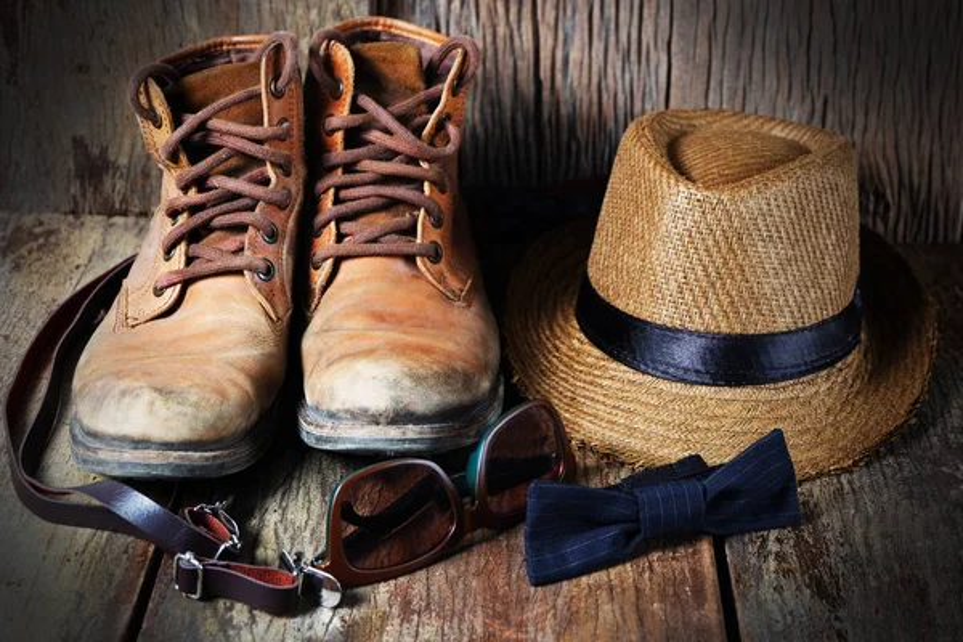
Question: how far apart the navy striped bow tie near (657, 507) and the brown leather boot near (203, 268)
Measure in m. Format: JSON
Answer: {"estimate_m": 0.270}

Question: If I'm looking through this camera, how far away is the navy striped bow tie near (657, 507)? Measure in m. Format: JSON
Answer: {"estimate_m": 0.862}

Question: Report the depth value at the sunglasses near (432, 504). Measure in m. Format: JSON
Answer: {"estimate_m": 0.875}

